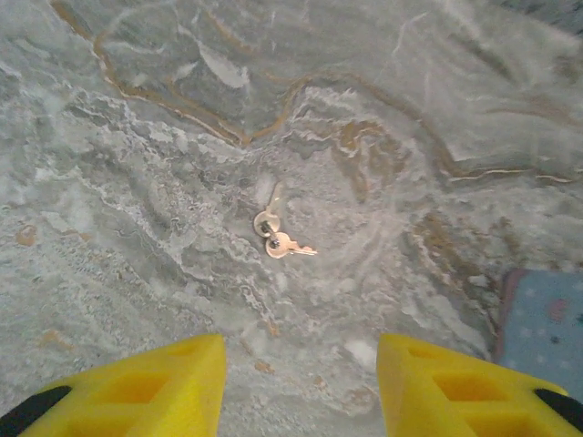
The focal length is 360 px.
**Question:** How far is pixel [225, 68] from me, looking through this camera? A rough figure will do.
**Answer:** ~7 in

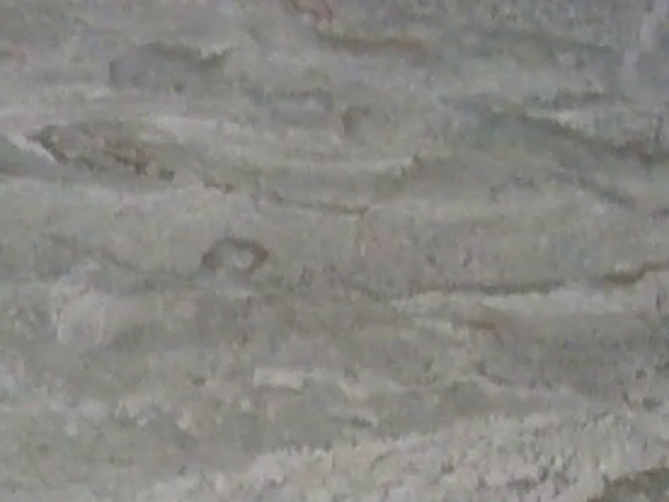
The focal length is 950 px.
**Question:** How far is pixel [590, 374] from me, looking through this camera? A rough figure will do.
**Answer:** ~8 in

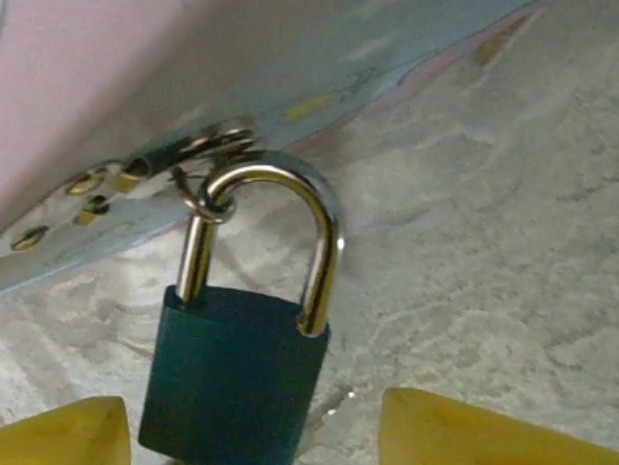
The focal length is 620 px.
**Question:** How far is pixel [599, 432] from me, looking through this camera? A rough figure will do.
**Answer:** ~4 in

